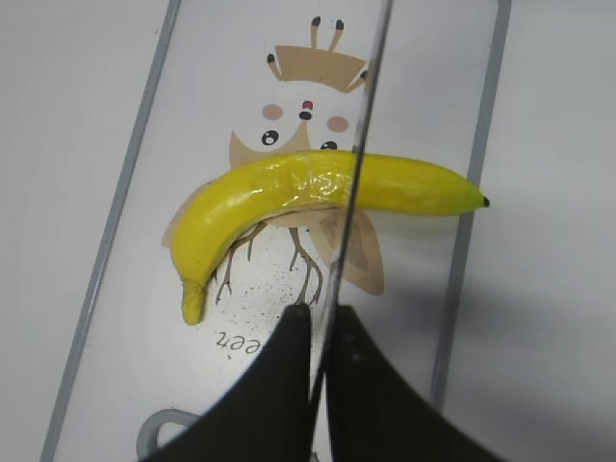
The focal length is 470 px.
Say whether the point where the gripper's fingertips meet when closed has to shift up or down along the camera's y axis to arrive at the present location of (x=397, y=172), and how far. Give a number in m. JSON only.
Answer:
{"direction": "up", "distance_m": 0.056}

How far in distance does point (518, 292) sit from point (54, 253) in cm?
28.6

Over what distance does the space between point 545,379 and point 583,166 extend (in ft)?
0.42

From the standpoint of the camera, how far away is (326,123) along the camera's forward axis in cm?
29.5

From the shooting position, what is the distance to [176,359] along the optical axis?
0.09 metres

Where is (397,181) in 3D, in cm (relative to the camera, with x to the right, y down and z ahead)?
(4.7, -1.9, 25.5)

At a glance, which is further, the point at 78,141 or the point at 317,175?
the point at 78,141

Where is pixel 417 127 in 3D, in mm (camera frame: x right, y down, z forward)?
(66, -55, 291)

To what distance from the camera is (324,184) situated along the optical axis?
257mm

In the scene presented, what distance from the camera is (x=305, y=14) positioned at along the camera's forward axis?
307 mm

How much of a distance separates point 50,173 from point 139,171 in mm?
61

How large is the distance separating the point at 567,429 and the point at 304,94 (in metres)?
0.26

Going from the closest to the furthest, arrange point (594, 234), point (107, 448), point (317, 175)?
point (107, 448) → point (317, 175) → point (594, 234)

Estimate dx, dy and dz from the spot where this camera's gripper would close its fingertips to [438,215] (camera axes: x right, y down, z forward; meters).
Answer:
(0.068, -0.033, 0.142)

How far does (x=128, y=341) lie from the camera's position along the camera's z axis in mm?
287

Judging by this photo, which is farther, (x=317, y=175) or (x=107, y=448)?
(x=317, y=175)

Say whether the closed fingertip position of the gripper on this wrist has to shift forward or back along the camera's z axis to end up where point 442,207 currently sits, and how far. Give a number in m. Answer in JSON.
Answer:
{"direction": "forward", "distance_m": 0.137}

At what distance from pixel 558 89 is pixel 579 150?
3.9 cm

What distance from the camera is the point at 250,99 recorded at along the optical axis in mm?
302

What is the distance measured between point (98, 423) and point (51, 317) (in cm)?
26.5

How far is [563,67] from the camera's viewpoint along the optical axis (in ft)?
0.96

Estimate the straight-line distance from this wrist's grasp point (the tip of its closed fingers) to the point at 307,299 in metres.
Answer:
0.16

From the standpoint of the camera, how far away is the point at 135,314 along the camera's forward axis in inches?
11.38

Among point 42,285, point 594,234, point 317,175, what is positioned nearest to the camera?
point 317,175

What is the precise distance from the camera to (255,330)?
11.06 inches

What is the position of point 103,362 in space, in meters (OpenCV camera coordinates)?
(-0.125, 0.088, 0.287)

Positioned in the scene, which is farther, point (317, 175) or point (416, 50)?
point (416, 50)
